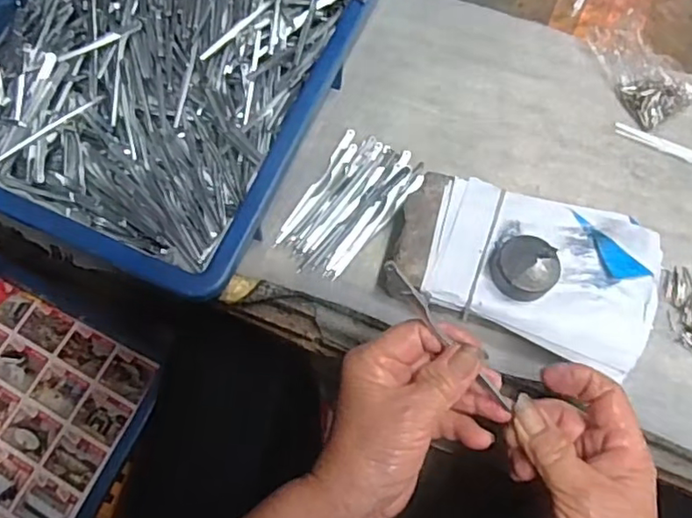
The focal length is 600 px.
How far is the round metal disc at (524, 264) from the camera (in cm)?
39.2
